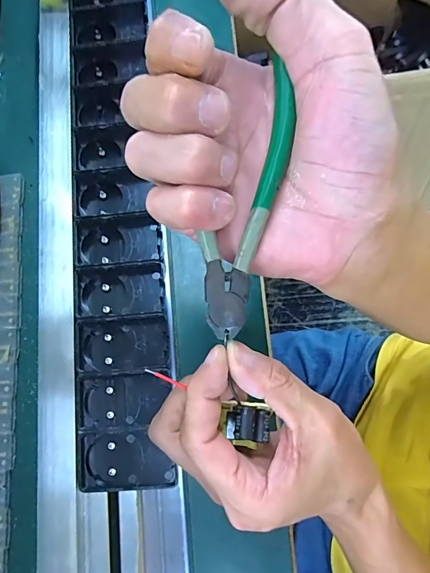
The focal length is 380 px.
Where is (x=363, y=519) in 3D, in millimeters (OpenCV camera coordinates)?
(85, 136, 215)

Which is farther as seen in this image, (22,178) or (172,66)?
(22,178)

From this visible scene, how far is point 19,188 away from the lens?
0.401 m

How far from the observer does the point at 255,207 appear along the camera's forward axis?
0.624 ft

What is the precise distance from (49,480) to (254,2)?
0.305 meters

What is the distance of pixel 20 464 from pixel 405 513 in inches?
13.99

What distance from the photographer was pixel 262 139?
0.660ft

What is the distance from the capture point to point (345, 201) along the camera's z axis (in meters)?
0.184

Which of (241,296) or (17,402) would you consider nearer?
(241,296)

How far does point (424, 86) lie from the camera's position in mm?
517

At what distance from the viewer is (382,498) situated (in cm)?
21.8

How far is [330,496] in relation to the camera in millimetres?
197

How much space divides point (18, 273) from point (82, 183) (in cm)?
11.5

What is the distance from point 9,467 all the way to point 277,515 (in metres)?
0.257

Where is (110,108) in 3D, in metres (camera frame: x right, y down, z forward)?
(-0.099, -0.158, 0.375)

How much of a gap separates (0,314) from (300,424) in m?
0.301

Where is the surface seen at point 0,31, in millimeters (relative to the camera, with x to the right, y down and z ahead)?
(-258, -296, 483)

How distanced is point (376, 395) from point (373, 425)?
0.035 meters

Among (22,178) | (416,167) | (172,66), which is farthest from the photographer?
(416,167)

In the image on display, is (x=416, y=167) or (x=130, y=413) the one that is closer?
(x=130, y=413)

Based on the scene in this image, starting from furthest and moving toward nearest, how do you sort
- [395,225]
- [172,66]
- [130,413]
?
[130,413] > [395,225] > [172,66]

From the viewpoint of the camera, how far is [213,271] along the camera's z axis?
188 millimetres

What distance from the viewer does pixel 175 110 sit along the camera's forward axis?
0.166 meters
